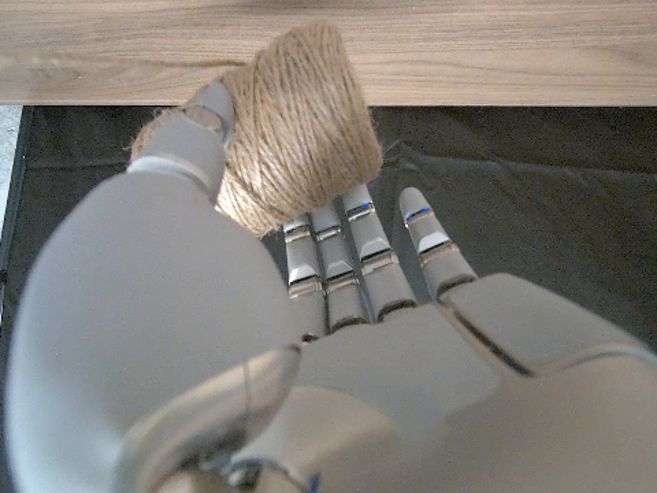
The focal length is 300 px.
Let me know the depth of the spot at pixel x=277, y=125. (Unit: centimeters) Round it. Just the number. 11
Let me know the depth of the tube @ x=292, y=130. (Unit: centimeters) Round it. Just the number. 11
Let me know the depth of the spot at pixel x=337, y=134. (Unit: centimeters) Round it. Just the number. 12
